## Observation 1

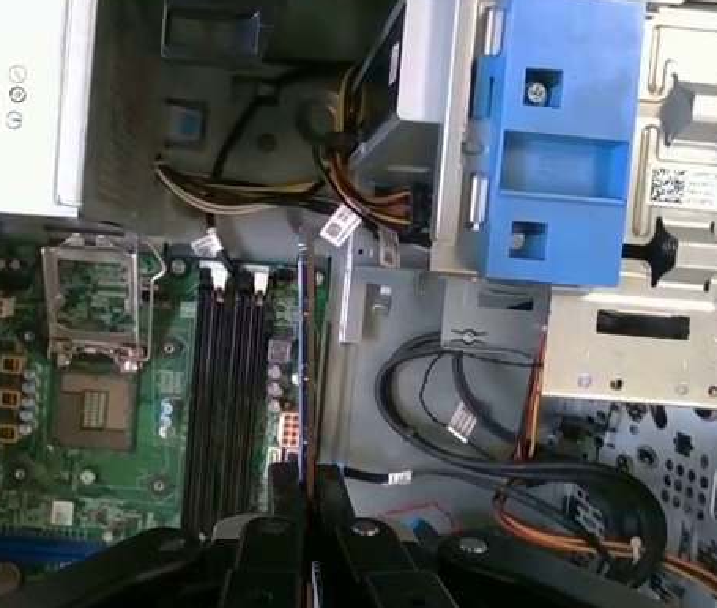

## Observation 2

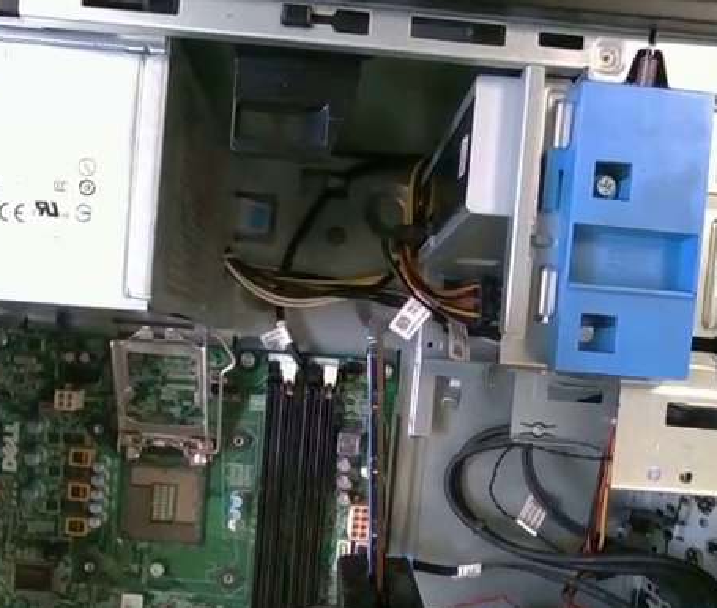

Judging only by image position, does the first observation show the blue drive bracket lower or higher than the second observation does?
higher
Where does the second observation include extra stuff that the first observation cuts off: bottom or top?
top
